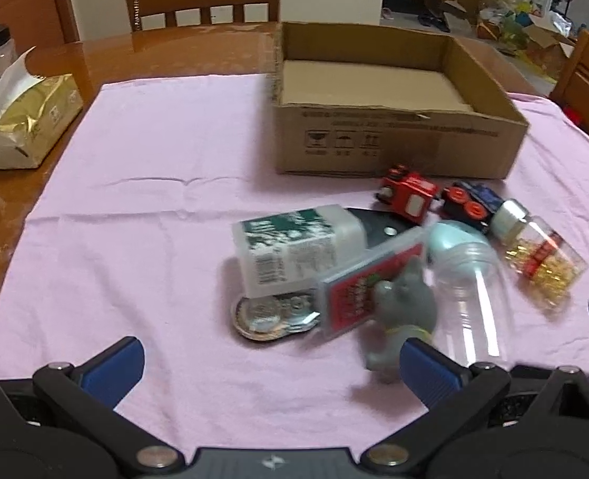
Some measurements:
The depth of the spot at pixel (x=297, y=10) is 1951 millimeters.
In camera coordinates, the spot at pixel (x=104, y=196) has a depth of 348 millimeters.
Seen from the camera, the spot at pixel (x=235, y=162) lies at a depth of 383 millimeters.
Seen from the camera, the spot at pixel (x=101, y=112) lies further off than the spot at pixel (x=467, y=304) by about 201 millimeters.
